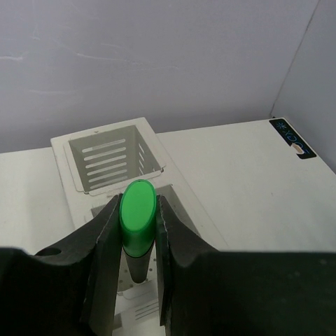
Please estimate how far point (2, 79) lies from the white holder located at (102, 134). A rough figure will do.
About 21 centimetres apart.
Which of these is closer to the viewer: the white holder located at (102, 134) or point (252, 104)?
the white holder located at (102, 134)
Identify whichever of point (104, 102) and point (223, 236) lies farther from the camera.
point (104, 102)
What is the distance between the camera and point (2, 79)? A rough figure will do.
It's roughly 38 centimetres from the lens.
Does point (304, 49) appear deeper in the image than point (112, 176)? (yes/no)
Yes.
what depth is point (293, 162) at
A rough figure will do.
About 48 centimetres from the camera.
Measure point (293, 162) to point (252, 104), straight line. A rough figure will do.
About 15 centimetres, straight-line.
